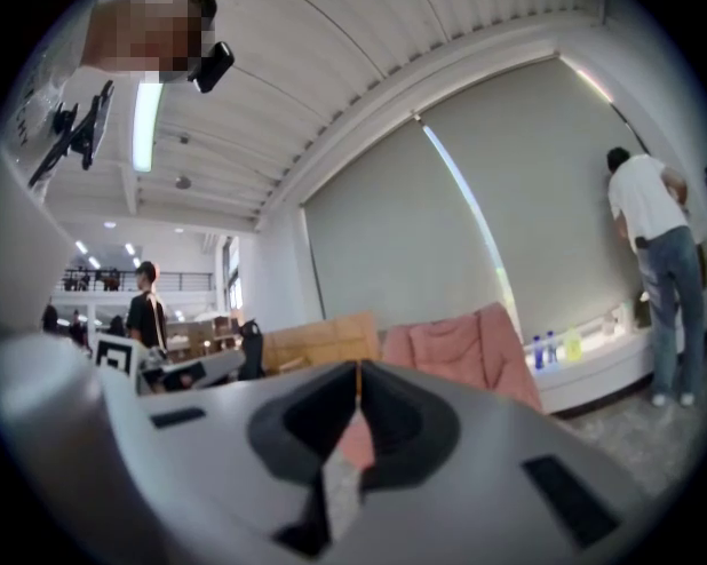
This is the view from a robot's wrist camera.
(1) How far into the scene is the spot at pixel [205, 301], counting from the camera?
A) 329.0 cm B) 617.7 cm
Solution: A)
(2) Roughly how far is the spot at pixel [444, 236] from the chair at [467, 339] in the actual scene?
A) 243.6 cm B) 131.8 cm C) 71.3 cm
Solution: C)
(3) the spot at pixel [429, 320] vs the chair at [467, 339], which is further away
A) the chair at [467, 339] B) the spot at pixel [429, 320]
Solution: B)
